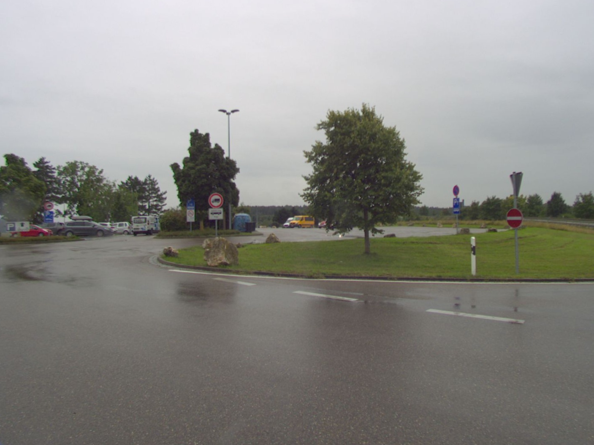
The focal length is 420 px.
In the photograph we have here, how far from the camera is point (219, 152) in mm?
31045

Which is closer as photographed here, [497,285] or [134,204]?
[497,285]

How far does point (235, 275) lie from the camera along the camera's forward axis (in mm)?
11927

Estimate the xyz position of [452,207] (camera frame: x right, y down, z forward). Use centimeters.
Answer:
(873, -83, 2353)

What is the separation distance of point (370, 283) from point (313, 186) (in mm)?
5908

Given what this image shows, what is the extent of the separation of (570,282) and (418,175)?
6.98 m

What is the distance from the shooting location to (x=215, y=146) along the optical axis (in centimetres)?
3170

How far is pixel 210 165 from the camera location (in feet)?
103

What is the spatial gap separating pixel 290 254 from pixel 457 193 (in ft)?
37.3

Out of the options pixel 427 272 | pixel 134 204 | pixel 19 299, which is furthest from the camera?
pixel 134 204

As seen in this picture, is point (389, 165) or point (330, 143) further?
point (330, 143)

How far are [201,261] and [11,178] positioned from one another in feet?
79.1

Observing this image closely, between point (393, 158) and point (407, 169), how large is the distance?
1.36 meters

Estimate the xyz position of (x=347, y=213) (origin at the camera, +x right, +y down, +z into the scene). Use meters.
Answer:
(2.04, -0.36, 16.99)

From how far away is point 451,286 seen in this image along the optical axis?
9938 millimetres

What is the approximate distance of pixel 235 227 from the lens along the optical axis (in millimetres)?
35833

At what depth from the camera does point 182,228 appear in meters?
35.6

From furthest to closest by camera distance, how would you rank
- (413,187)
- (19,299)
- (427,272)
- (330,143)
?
(330,143), (413,187), (427,272), (19,299)

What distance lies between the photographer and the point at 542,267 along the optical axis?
568 inches

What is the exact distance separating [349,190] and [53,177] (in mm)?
78858

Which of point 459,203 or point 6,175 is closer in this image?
point 459,203

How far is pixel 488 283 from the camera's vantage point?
34.7ft

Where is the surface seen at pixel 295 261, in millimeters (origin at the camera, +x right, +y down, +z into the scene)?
(-34, 1369, 15228)
